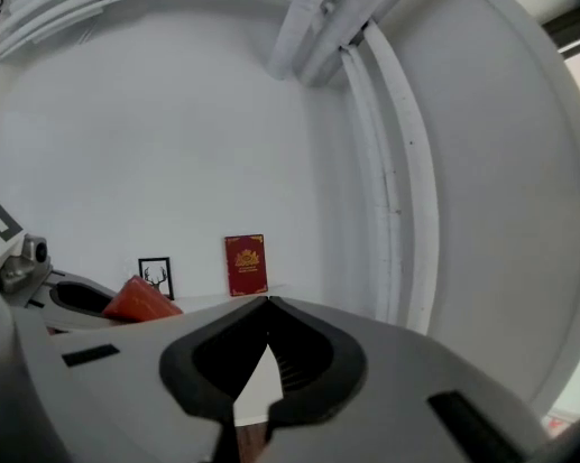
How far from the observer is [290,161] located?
859 millimetres

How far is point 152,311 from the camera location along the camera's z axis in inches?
4.41

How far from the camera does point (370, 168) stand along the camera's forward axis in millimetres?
686

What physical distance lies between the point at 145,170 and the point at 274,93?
33.10 inches

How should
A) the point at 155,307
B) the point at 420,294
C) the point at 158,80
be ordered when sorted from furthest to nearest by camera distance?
the point at 158,80
the point at 420,294
the point at 155,307

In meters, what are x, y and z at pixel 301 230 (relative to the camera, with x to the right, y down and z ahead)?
(0.059, -0.006, 0.888)

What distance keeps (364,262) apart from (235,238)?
79.8cm

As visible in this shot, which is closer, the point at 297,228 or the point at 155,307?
the point at 155,307

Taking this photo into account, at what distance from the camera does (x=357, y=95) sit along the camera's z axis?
25.44 inches

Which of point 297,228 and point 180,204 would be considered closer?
point 180,204

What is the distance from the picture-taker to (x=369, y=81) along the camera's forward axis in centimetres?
56.5

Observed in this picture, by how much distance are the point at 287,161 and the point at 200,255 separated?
64.6 cm

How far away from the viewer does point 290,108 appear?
852 millimetres

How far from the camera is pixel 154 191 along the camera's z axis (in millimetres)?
632

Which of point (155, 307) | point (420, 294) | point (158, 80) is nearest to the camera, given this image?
point (155, 307)

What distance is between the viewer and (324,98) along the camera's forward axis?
938mm

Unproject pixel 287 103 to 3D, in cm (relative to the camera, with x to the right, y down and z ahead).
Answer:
(0.0, -76.0, 84.7)

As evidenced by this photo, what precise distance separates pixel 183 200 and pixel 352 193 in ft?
3.096

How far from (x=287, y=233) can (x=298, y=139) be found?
1.753 feet

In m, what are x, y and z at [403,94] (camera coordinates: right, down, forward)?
(0.442, -0.499, 0.459)

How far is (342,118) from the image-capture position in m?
0.983

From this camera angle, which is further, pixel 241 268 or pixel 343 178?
pixel 343 178

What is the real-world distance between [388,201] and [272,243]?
56.0cm
